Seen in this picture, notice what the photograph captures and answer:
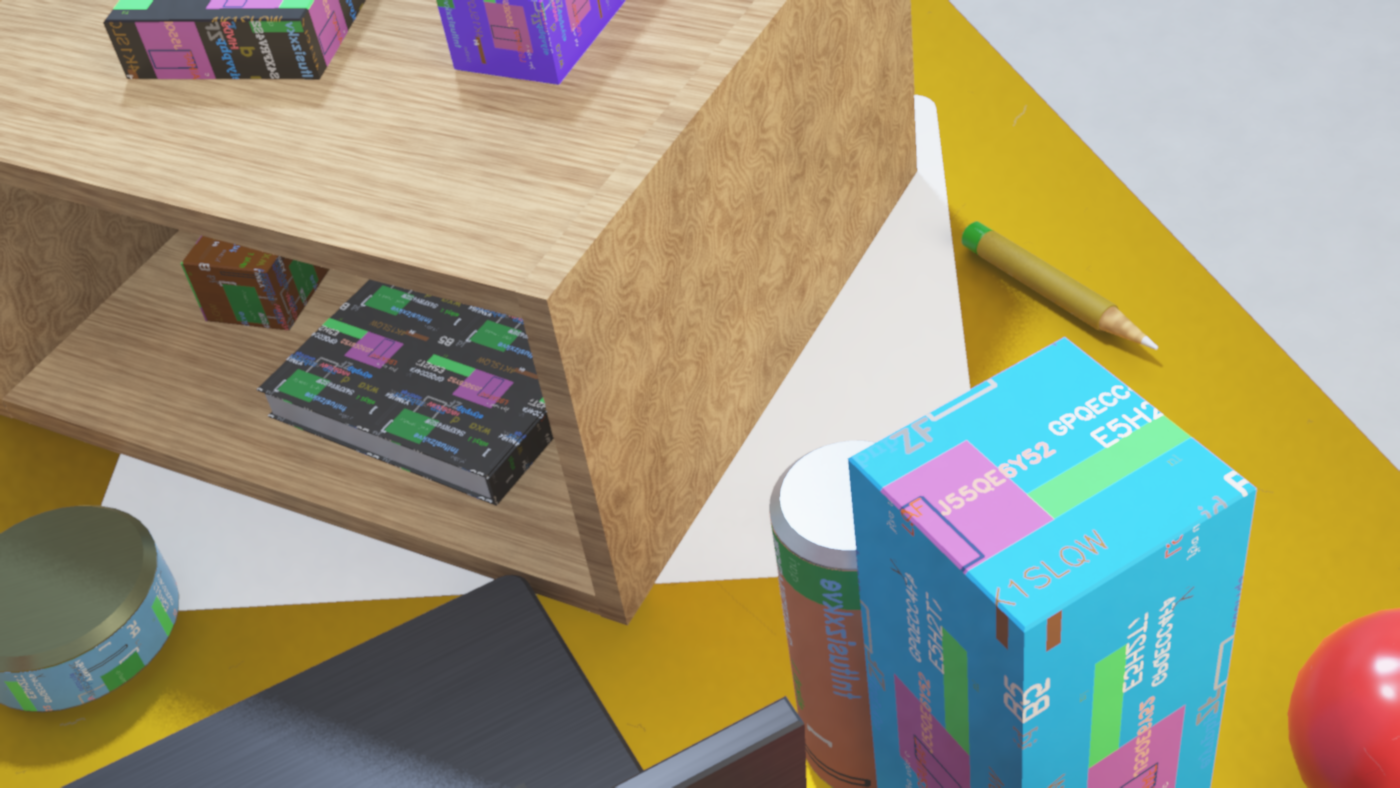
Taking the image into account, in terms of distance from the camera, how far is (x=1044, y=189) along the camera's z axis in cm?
82.9

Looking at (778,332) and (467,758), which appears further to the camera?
(778,332)

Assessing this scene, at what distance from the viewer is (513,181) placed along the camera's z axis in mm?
598

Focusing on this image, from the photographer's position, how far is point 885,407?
2.412ft

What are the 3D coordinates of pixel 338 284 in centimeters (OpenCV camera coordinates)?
(-17.5, -5.3, 82.4)

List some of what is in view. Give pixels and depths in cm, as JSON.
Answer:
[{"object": "marker", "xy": [1051, 283], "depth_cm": 76.2}]

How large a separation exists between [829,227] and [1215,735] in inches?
12.92

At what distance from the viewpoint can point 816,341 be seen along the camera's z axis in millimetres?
770

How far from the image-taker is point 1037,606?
0.406m

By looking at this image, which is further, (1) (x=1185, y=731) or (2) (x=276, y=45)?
(2) (x=276, y=45)

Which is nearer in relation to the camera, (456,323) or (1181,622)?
(1181,622)

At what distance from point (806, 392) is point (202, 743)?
11.43 inches

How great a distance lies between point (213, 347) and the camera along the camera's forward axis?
801 millimetres

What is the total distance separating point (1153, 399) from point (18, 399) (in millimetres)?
515

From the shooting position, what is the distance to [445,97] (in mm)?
641

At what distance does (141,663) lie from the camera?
2.212ft

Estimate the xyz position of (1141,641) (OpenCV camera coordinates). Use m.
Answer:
(0.114, 0.064, 0.437)

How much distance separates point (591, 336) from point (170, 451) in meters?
0.266
